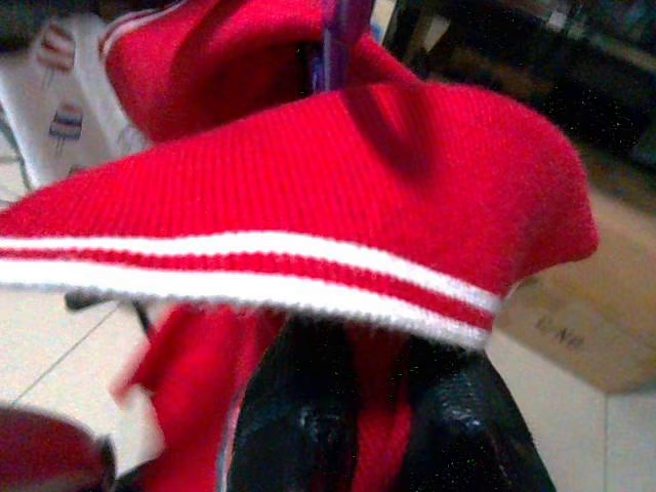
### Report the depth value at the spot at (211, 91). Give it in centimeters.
9.2

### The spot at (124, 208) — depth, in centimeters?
5.5

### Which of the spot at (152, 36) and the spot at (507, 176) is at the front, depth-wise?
spot at (507, 176)

